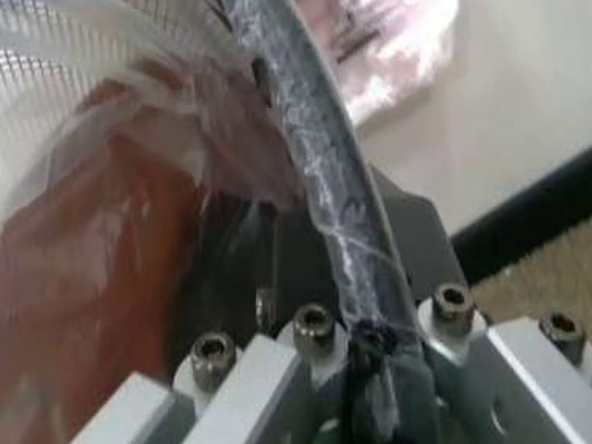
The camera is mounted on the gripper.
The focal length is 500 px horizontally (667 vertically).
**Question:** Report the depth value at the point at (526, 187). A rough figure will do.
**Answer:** 0.44 m.

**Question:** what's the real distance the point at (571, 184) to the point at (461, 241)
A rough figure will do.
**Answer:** 0.10 m.

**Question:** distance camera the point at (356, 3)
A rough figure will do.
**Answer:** 0.33 m.

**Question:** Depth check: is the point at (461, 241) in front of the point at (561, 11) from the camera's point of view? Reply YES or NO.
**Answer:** NO.

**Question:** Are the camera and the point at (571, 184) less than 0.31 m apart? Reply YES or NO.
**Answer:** NO.

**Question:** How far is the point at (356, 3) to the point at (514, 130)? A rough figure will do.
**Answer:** 0.17 m.

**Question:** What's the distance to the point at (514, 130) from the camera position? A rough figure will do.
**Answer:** 0.42 m.

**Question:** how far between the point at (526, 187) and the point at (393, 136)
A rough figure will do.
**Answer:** 0.12 m.

